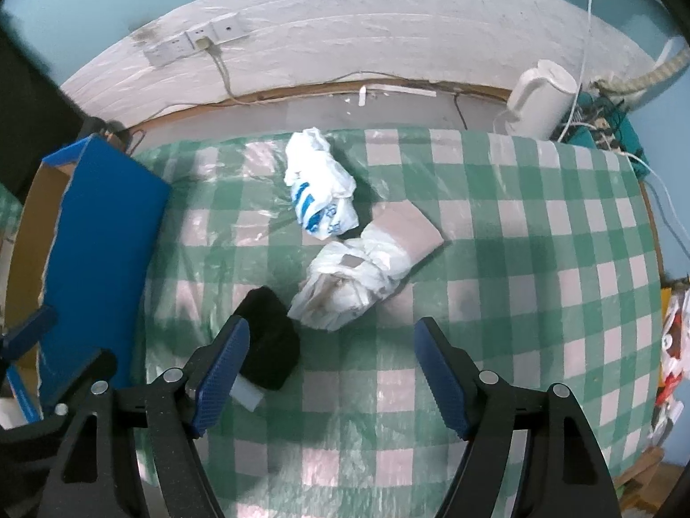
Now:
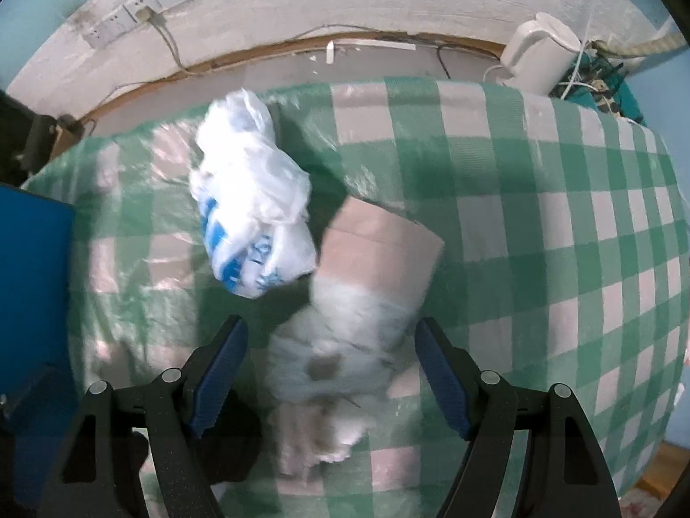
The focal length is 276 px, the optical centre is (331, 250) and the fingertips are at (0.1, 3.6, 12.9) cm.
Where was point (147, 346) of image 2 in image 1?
[223, 284]
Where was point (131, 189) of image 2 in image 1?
[225, 179]
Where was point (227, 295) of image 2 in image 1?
[294, 250]
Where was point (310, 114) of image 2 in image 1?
[352, 146]
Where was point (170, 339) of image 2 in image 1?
[244, 279]
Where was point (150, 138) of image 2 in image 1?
[243, 148]
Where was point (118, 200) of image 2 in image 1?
[213, 186]
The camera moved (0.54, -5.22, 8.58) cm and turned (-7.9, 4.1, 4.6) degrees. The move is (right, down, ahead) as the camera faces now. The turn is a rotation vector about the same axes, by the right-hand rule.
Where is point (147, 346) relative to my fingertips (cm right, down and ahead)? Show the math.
Match in image 1: (223, 284)
Lens distortion: too large to triangulate
Estimated depth ~ 13.5 cm
Right of the camera ~ -11.3 cm
Down from the camera ~ 5.9 cm
From the fingertips = (right, down, depth) - fingertips = (-11.3, 5.9, 13.5) - (0.1, 3.6, 12.9) = (-11.4, 2.3, 0.6) cm
Between the fingers? no
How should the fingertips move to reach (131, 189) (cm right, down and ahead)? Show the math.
Match in image 1: (225, 179)
Lens distortion: too large to triangulate
Estimated depth ~ 14.1 cm
Right of the camera ~ -12.9 cm
Down from the camera ~ -3.9 cm
From the fingertips = (right, down, depth) - fingertips = (-12.9, -3.9, 14.1) - (0.1, 3.6, 12.9) = (-13.0, -7.5, 1.2) cm
Between the fingers? no
